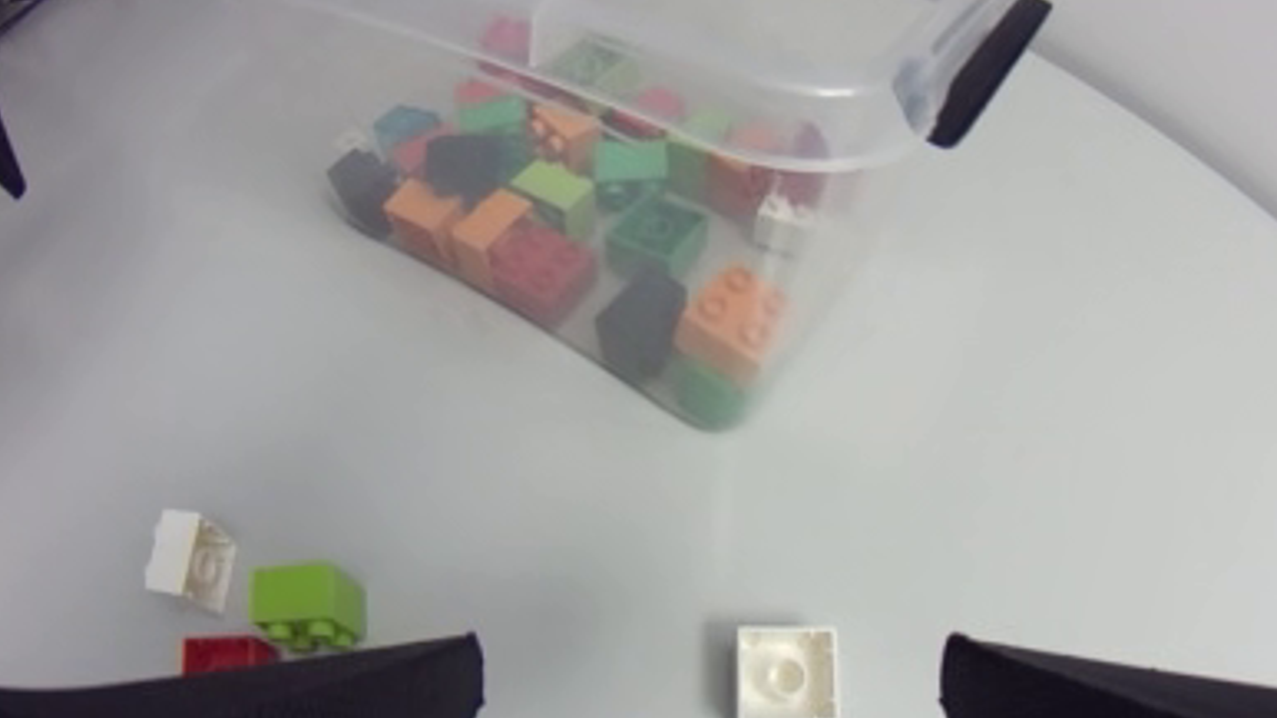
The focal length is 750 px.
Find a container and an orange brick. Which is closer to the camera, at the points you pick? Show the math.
Container: pixel (726, 57), depth ≈ 11.8 cm
Orange brick: pixel (732, 315), depth ≈ 21.1 cm
Comparison: 11.8 < 21.1
Closer to the camera: container
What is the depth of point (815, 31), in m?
0.279
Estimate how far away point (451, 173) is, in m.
0.226
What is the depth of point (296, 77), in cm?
22.4
